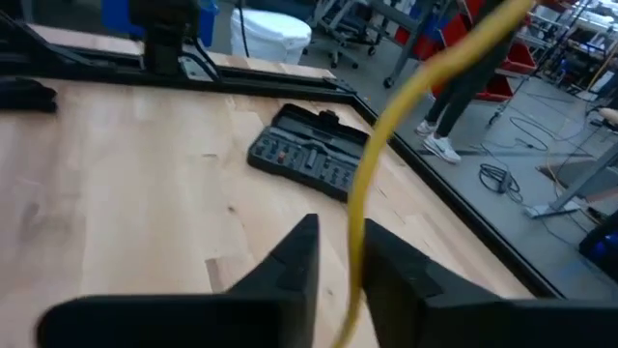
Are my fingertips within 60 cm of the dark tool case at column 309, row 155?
yes
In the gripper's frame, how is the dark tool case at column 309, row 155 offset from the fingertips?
left: 1.3 cm; down: 6.8 cm; forward: 31.4 cm
